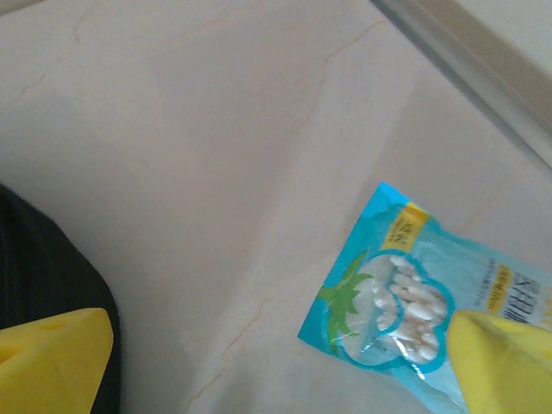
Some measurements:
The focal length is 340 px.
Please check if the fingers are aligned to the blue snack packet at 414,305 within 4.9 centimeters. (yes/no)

No.

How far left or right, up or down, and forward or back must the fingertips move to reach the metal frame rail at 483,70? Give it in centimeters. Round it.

Right by 15 centimeters, up by 5 centimeters, forward by 20 centimeters.

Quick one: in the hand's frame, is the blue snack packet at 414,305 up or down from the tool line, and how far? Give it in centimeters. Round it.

Down by 4 centimeters.

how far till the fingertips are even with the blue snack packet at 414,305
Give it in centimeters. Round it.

5 centimeters.

